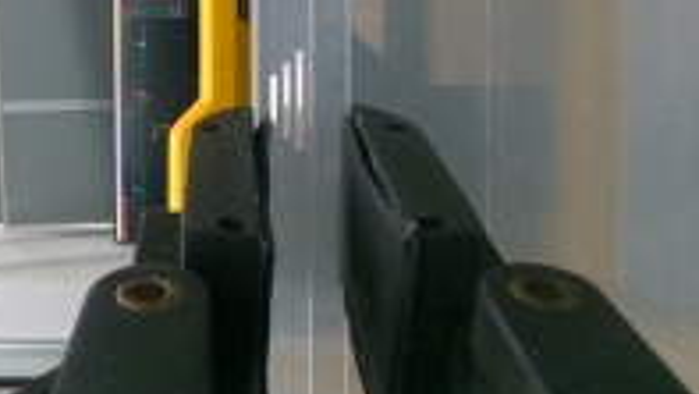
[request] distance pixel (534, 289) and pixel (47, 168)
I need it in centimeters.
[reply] approx. 195.0 centimeters
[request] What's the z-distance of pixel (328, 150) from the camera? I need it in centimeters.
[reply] approx. 9.0 centimeters
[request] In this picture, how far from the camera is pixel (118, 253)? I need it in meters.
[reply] approx. 1.592 meters
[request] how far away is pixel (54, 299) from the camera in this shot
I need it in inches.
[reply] approx. 50.4 inches
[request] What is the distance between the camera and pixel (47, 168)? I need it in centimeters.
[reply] approx. 186.4 centimeters
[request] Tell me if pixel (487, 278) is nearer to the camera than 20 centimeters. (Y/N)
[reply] Y
